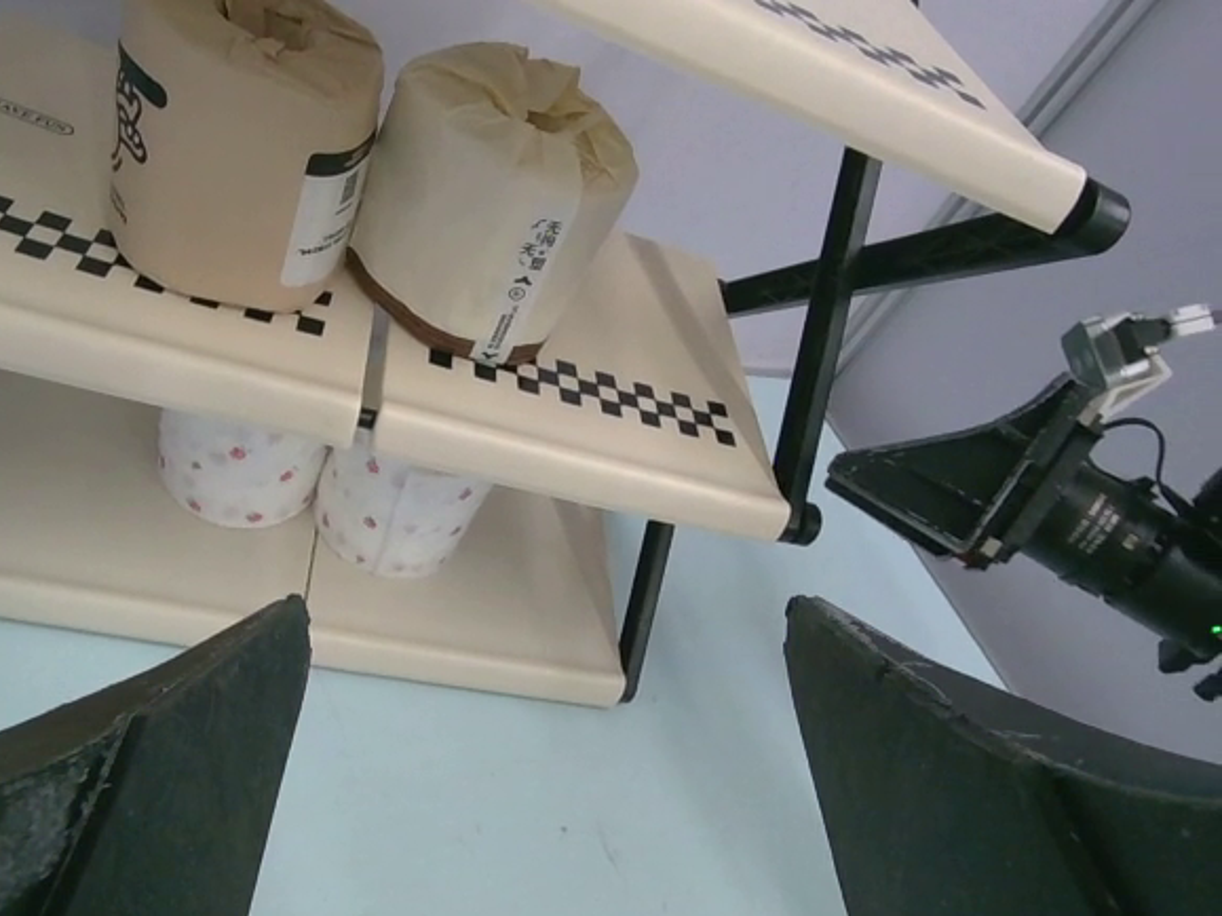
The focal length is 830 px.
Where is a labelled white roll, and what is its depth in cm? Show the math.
Pixel: (393, 518)
Edge pixels: (322, 483), (458, 540)
Size in the image = sqrt((458 - 322)**2 + (540 - 483)**2) = 147 px
Physical size ~ 9.9 cm
Depth = focal length * physical size / size in the image = 830 * 9.9 / 147 = 55.9 cm
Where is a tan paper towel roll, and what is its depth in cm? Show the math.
Pixel: (243, 96)
Edge pixels: (115, 144), (366, 159)
Size in the image = sqrt((366 - 115)**2 + (159 - 144)**2) = 251 px
Physical size ~ 10.5 cm
Depth = focal length * physical size / size in the image = 830 * 10.5 / 251 = 34.7 cm
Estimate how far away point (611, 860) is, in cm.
53.7
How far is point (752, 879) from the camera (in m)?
0.569
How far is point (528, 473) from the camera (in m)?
0.416
